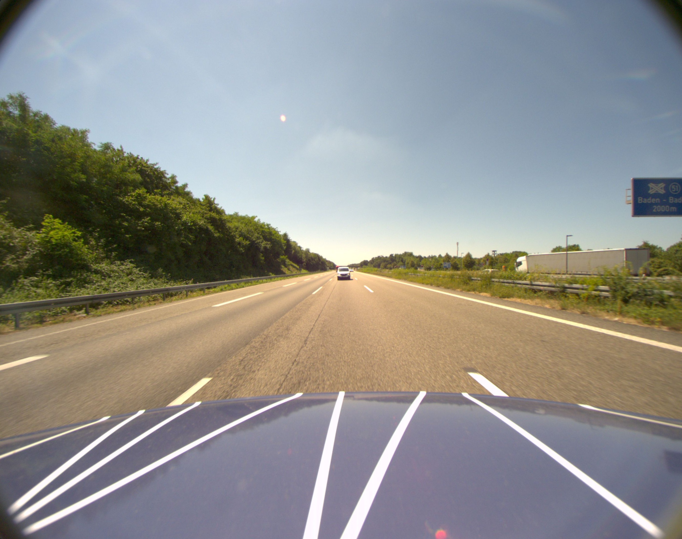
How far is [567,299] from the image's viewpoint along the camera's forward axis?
28.6 feet

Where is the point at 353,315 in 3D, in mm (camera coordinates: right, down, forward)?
(406, 1539, 8602)

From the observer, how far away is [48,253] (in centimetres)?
1170

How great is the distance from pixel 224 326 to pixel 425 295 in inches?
396

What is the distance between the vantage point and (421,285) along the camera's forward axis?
64.0ft

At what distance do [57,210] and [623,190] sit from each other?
40282mm

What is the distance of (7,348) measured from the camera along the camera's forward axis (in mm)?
5620

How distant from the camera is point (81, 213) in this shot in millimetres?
16895

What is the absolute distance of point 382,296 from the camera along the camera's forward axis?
13.5 metres

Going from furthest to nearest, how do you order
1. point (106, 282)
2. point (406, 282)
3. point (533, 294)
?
point (406, 282), point (106, 282), point (533, 294)

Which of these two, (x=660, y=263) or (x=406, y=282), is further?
(x=660, y=263)

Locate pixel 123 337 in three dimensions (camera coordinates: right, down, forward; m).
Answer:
(-5.85, 1.73, 6.40)

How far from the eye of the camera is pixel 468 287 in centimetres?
1501

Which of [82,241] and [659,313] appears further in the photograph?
[82,241]

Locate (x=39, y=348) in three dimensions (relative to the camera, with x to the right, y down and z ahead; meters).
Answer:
(-7.06, 1.77, 5.57)

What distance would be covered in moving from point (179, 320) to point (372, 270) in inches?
2420

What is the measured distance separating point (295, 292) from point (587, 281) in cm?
1496

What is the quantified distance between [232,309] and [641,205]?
96.9 ft

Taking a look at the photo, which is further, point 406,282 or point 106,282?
point 406,282

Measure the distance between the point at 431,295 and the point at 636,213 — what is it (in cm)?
1920

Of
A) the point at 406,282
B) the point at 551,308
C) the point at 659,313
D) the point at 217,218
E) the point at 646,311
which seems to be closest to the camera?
the point at 659,313

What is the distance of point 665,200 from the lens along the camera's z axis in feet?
59.9

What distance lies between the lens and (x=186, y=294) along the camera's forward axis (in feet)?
55.4
